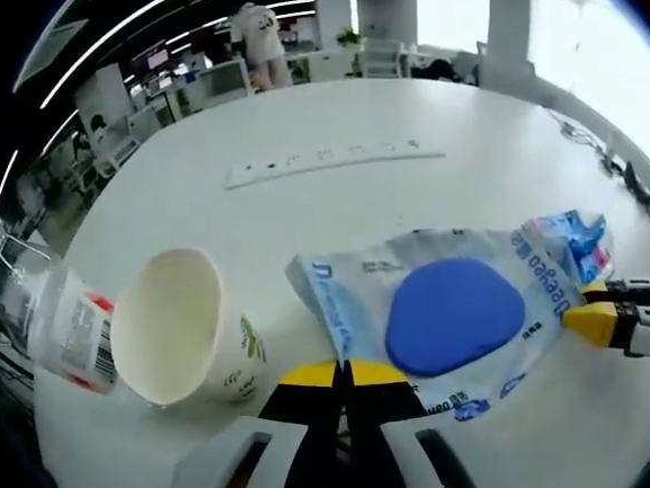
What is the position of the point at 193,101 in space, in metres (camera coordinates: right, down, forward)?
(-1.827, -1.980, 2.507)

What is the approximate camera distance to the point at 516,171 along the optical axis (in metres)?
0.257

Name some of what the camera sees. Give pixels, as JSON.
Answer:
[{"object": "clear packet", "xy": [447, 308]}, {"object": "bottle", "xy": [59, 325]}]

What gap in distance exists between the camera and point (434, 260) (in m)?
0.160

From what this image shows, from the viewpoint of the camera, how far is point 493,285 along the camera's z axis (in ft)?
0.458

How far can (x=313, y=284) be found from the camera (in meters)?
0.133

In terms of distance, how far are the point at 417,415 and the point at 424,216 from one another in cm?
18.3

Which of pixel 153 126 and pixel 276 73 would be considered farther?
pixel 153 126

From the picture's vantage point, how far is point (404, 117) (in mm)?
385

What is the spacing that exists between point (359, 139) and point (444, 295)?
26.7cm

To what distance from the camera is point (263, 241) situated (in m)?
0.211

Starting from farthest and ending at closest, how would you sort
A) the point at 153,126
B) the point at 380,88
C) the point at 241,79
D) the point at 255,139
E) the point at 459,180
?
1. the point at 153,126
2. the point at 241,79
3. the point at 380,88
4. the point at 255,139
5. the point at 459,180

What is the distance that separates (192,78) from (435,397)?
3.568 meters

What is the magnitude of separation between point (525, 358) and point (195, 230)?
31.9 centimetres

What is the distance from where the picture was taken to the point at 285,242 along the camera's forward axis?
0.206 meters

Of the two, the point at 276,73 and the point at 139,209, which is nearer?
the point at 139,209

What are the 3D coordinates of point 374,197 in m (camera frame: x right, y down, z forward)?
(0.049, -0.047, 0.234)

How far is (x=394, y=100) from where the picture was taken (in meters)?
0.467
